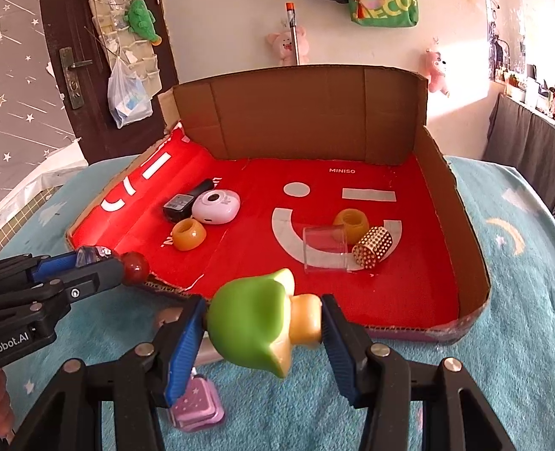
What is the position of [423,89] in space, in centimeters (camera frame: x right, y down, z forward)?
(17.1, -15.7, 23.5)

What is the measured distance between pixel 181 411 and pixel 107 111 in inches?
44.21

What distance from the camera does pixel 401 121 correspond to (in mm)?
291

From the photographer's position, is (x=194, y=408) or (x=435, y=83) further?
(x=435, y=83)

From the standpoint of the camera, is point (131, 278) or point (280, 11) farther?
point (280, 11)

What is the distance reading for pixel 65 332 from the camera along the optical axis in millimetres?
183

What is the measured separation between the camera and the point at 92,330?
0.187m

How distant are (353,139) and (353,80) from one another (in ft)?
0.273

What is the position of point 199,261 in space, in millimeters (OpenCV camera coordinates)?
(-74, 35, 238)

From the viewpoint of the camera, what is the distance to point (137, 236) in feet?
0.878

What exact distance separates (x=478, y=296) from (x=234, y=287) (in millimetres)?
138

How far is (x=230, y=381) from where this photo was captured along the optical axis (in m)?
0.154

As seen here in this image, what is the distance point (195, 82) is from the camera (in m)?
0.328

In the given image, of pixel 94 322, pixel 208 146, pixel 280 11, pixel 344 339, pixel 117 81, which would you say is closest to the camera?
pixel 344 339

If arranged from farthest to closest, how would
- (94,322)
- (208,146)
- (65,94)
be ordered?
(65,94)
(208,146)
(94,322)

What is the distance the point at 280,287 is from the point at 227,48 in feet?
4.719

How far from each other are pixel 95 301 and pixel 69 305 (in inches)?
5.47

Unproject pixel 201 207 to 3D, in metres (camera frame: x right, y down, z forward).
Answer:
(-0.082, -0.020, 0.271)

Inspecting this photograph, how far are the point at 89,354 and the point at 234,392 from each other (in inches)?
5.56

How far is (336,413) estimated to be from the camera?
0.429ft

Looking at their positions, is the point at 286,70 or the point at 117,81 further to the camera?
the point at 117,81

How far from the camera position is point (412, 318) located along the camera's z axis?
0.549 ft

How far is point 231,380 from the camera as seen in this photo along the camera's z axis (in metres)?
0.155
